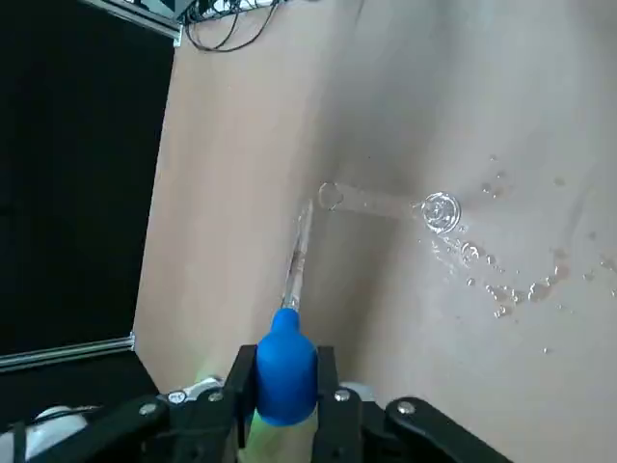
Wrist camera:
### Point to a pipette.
x=286, y=365

